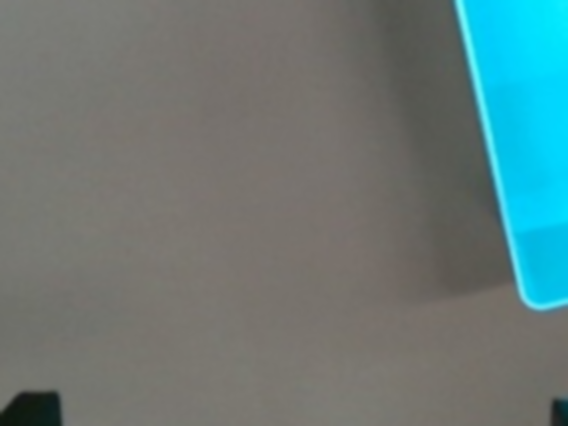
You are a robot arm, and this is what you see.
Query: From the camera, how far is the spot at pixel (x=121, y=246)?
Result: Roughly 25.0 inches.
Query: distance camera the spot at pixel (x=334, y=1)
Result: Roughly 22.2 inches.
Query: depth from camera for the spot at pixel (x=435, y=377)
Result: Roughly 25.8 inches.
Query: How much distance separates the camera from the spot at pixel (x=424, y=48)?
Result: Roughly 22.4 inches.
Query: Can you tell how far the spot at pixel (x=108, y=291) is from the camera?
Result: Roughly 25.5 inches.
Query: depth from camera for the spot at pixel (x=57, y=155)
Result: Roughly 24.2 inches.
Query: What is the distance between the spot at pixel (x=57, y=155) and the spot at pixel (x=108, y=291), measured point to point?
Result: Roughly 4.3 inches.
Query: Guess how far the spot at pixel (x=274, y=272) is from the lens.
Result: Roughly 24.9 inches.
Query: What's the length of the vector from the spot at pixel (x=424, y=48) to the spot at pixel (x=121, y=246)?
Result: Roughly 10.4 inches.
